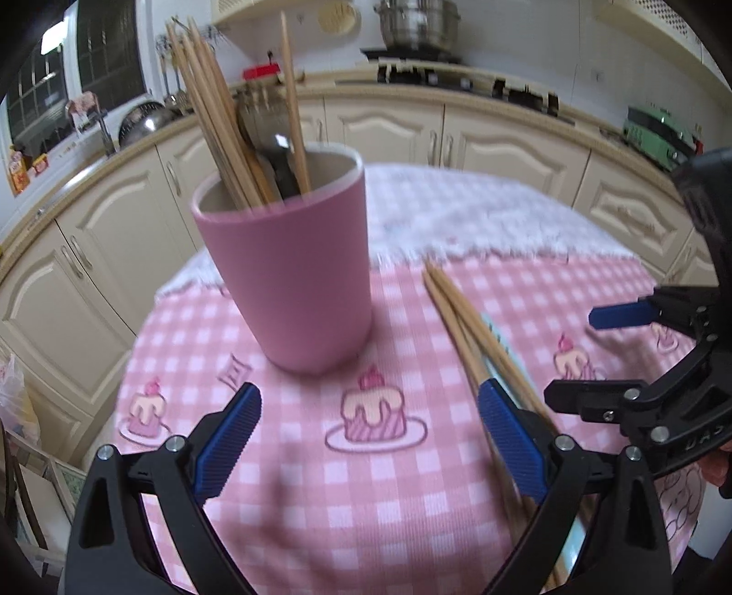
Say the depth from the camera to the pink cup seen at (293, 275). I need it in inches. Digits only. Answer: 4.3
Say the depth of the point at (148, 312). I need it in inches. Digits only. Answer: 34.1
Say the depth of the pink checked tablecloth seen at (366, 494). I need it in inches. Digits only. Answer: 4.7
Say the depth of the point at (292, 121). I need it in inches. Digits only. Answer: 5.0
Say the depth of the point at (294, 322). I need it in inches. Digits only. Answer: 5.2
